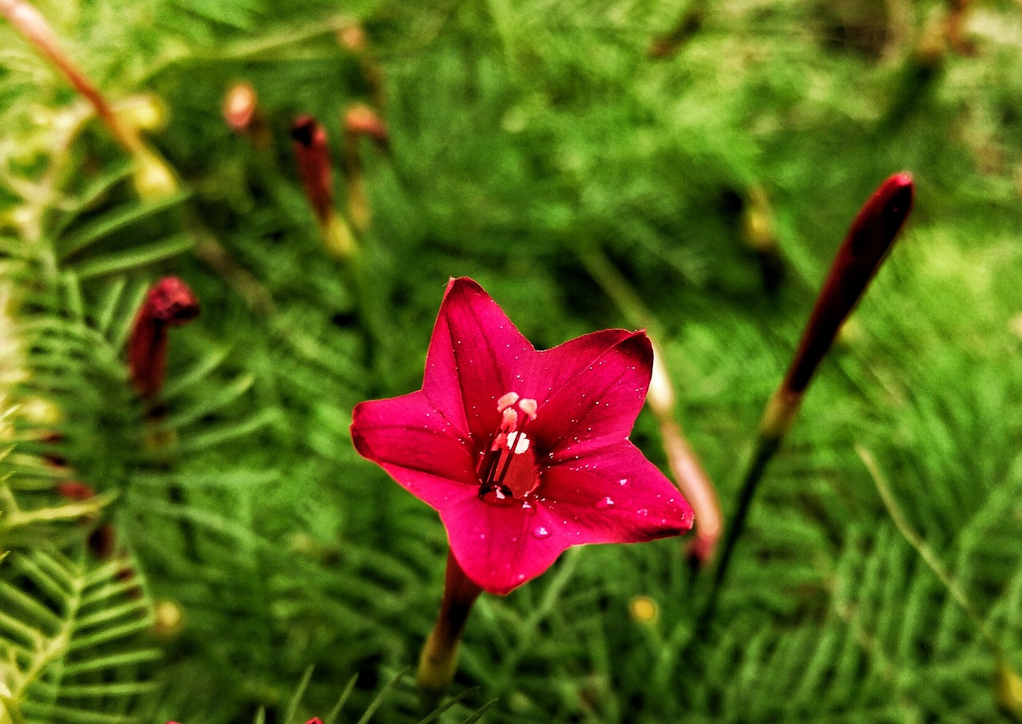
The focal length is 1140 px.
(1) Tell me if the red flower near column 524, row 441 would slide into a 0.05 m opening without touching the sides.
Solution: Yes.
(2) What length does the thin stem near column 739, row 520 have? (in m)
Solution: 0.015 m.
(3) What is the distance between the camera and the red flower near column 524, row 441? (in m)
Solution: 0.072 m.
